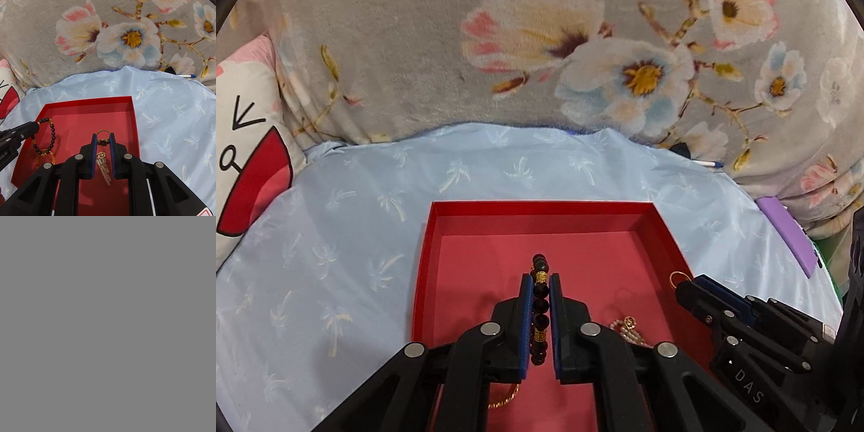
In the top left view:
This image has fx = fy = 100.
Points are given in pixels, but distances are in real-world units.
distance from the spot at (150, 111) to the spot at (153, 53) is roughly 8 in
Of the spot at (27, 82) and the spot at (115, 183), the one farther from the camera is the spot at (27, 82).
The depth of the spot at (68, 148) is 8 in.
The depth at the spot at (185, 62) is 11 in.
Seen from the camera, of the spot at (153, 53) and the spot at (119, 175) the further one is the spot at (153, 53).
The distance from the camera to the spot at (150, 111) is 10 in.
